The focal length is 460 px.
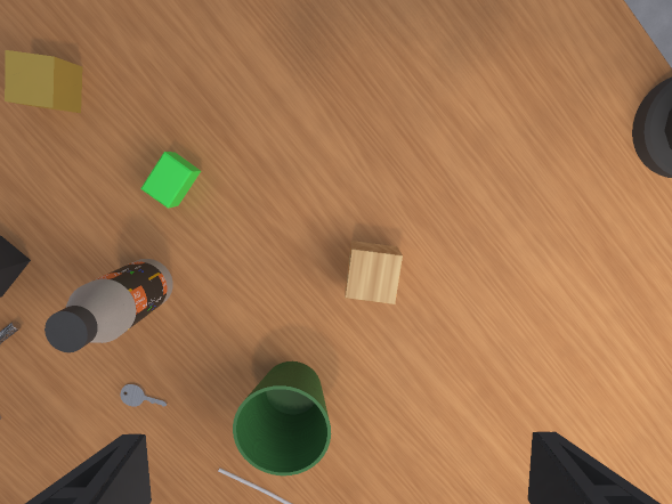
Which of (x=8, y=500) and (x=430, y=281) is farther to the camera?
(x=8, y=500)

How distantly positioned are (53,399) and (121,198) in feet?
0.735

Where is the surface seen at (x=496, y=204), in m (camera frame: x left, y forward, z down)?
(-0.147, 0.422, -0.043)

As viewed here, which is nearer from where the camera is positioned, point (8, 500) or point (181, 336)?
point (181, 336)

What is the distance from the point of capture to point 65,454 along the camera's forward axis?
484 millimetres

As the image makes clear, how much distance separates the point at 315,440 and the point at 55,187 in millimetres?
336

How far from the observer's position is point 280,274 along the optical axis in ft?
1.444

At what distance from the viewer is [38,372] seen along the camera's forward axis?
46.7 centimetres

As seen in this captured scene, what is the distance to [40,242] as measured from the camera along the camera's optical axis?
44.1cm

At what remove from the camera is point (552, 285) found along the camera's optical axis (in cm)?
43.5

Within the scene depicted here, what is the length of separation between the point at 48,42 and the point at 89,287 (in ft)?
0.762

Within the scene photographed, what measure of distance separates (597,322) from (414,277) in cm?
17.9

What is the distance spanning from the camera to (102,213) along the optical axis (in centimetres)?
43.4

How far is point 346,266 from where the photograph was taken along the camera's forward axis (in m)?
0.437

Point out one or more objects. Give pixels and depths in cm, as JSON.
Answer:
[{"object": "cube", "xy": [373, 273], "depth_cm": 39.3}, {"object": "key", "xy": [138, 396], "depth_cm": 46.4}, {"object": "cup", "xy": [284, 421], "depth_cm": 45.3}, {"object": "block", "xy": [170, 179], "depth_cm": 39.8}, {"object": "bottle", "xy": [110, 306], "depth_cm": 34.2}]

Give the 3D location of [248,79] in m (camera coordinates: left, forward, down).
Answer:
(0.078, 0.407, -0.153)

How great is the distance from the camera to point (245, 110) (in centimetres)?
41.2

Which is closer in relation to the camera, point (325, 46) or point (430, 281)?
point (325, 46)
